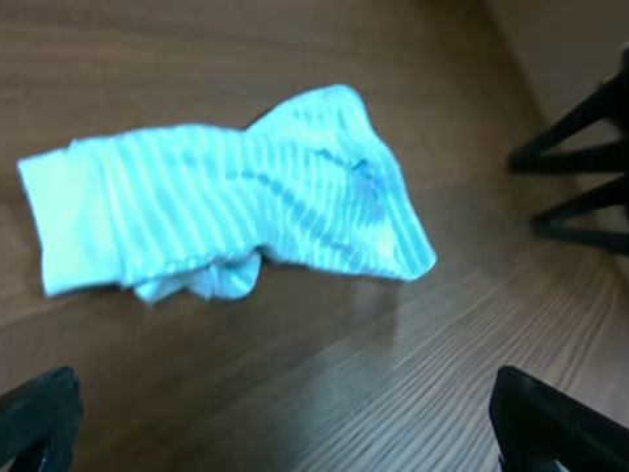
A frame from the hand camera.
measured depth of pixel (x=105, y=26) (cm): 25.1
Euclidean pixel (x=129, y=76)–pixel (x=359, y=275) (cm): 20.6
pixel (x=36, y=396) z distance from camera (cm): 7.6
pixel (x=129, y=76) camera depth (cm): 25.0
distance from pixel (x=129, y=32) to pixel (x=105, y=26) (cm): 1.4
farther of pixel (x=359, y=275) and pixel (x=129, y=32): pixel (x=359, y=275)
